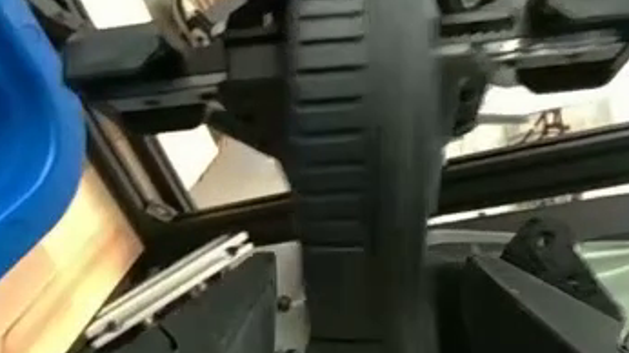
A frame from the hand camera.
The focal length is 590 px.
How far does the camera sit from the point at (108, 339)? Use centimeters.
50.1 cm
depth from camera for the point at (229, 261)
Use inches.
21.1 in
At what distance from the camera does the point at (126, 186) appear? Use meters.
0.538 m
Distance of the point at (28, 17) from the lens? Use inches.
8.9 in
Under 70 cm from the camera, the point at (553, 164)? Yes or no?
yes
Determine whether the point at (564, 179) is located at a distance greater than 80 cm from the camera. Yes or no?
no
